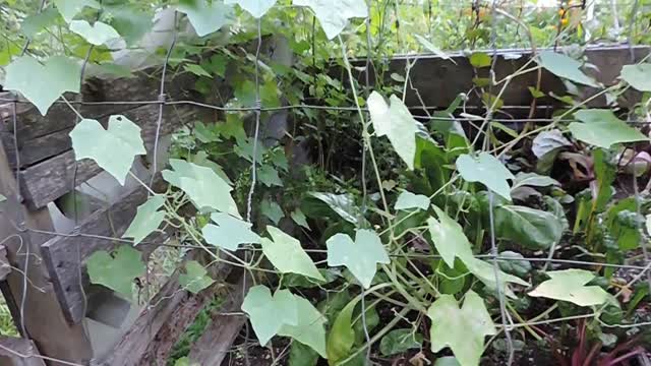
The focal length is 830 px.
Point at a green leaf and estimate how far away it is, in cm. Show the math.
Position in the image: (572, 288)
Opposite edges: (538, 285), (609, 294)
Span in pixels = √((609 - 538)² + (294 - 285)²) = 72 px
Real span ≈ 9.8 cm
Depth = focal length × real span / span in pixels = 830 × 9.8 / 72 = 113.0 cm
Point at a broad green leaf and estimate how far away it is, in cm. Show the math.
Position in the image: (603, 128)
Opposite edges: (572, 122), (648, 138)
Span in pixels = √((648 - 572)² + (138 - 122)²) = 78 px
Real span ≈ 10.8 cm
Depth = focal length × real span / span in pixels = 830 × 10.8 / 78 = 114.9 cm
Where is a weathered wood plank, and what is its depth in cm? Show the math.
Position in the image: (63, 164)
Opposite edges: (22, 194), (193, 107)
Span in pixels = √((193 - 22)² + (194 - 107)²) = 192 px
Real span ≈ 29.3 cm
Depth = focal length × real span / span in pixels = 830 × 29.3 / 192 = 126.7 cm
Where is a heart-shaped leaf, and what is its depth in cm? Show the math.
Position in the image: (109, 144)
Opposite edges: (70, 133), (145, 153)
Span in pixels = √((145 - 70)² + (153 - 133)²) = 78 px
Real span ≈ 10.3 cm
Depth = focal length × real span / span in pixels = 830 × 10.3 / 78 = 109.6 cm
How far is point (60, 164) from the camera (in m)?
1.272
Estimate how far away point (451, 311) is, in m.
1.149
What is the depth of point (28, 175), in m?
1.219
